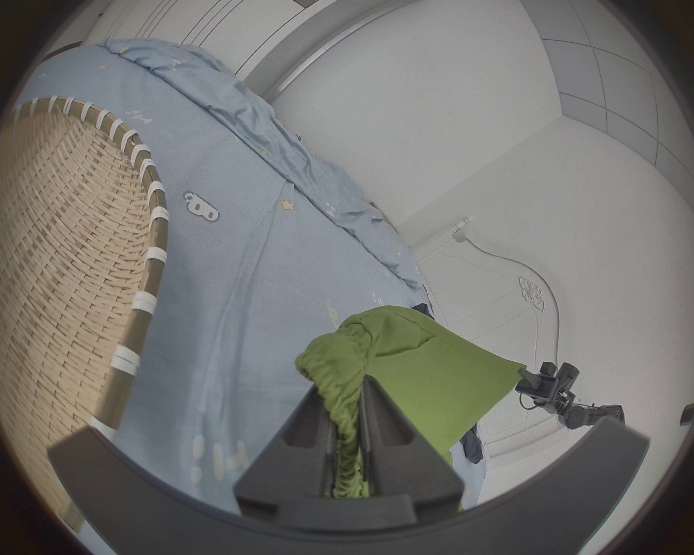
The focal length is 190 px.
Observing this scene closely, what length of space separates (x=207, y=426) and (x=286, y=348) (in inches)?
4.19

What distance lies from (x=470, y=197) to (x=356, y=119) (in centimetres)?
110.4

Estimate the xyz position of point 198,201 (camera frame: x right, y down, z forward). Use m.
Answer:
(-0.181, -0.094, 0.182)

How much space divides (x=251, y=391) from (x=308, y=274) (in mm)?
192

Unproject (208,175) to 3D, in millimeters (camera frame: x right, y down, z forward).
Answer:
(-202, -148, 212)

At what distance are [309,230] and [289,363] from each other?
272 mm

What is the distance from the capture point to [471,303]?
0.96 meters

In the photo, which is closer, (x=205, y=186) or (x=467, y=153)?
(x=205, y=186)

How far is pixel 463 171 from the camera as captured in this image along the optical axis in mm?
1437

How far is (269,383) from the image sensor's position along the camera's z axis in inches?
5.88

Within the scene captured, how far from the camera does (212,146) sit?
0.808 feet

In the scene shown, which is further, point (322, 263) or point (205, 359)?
point (322, 263)

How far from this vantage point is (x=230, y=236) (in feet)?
0.66

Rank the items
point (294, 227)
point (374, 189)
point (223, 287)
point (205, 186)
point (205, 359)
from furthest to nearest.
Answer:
point (374, 189)
point (294, 227)
point (205, 186)
point (223, 287)
point (205, 359)

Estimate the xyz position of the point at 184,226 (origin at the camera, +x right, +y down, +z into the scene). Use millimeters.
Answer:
(-170, -54, 153)

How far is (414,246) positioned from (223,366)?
1569mm

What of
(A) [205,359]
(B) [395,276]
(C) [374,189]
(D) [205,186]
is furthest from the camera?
(C) [374,189]

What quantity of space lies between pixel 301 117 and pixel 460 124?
4.173 feet

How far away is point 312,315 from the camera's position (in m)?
0.25

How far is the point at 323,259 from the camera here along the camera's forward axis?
35.6 centimetres

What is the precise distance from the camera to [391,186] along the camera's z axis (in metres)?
1.52

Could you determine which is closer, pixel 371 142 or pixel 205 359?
pixel 205 359

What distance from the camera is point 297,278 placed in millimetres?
264
